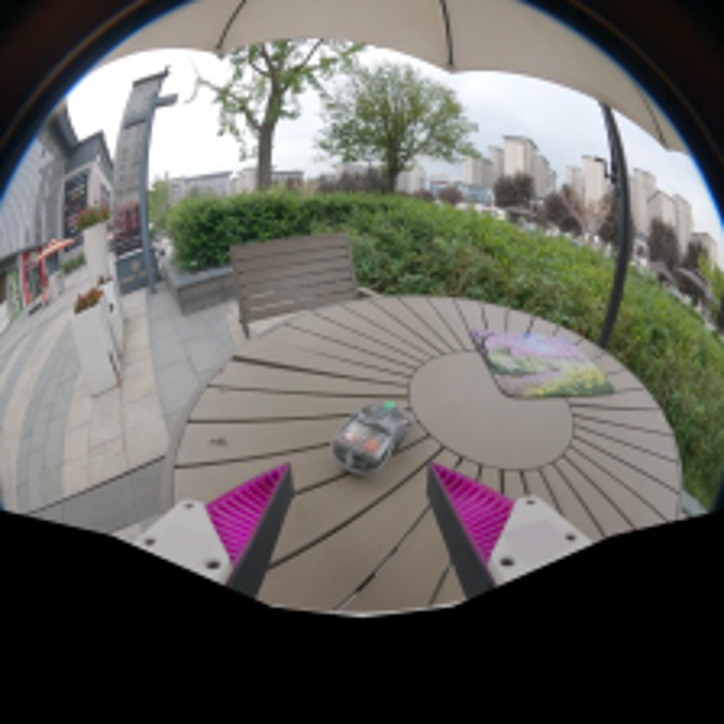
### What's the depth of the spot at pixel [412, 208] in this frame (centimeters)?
295.7

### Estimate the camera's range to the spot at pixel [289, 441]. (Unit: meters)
0.293

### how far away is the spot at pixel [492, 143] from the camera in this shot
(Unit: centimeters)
429.9

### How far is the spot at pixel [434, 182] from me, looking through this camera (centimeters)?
562.4

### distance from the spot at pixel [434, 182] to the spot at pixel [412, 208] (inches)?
149.9

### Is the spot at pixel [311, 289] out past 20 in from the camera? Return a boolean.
true

